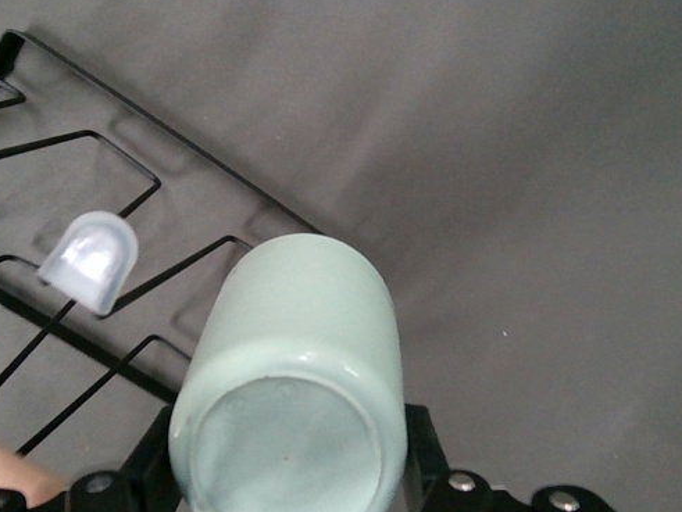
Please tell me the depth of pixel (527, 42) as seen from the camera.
Roughly 11.0 inches.

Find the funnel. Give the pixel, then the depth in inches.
No funnel in view.

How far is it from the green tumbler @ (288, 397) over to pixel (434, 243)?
Roughly 7.8 inches.

